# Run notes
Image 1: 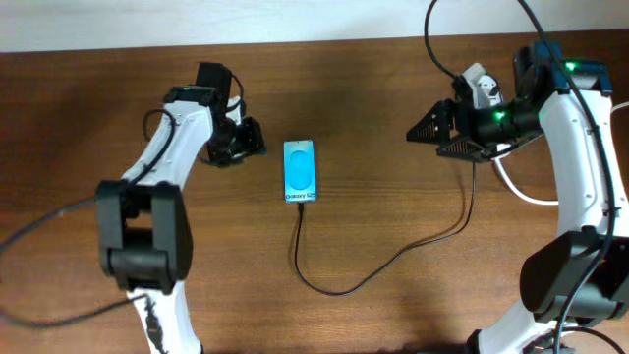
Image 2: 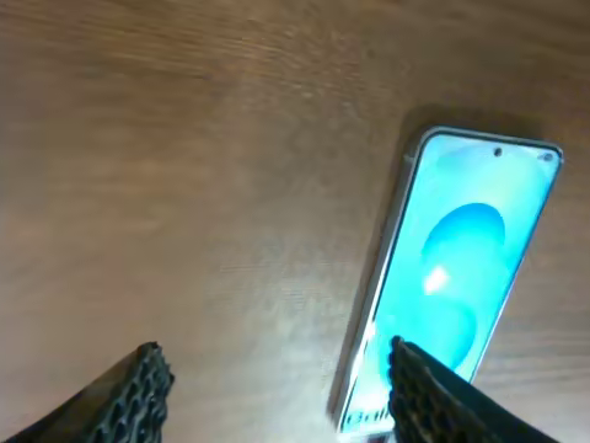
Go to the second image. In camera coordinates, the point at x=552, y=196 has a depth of 0.183 meters.
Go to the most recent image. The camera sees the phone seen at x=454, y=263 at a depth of 0.168 meters.
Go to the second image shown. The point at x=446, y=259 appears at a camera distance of 0.166 meters.
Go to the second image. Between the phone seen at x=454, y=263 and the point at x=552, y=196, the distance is 0.060 meters.
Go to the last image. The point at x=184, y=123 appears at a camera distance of 0.118 meters.
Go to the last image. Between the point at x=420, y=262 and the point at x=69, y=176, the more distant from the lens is the point at x=420, y=262.
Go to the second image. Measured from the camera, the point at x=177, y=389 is 0.154 meters away.
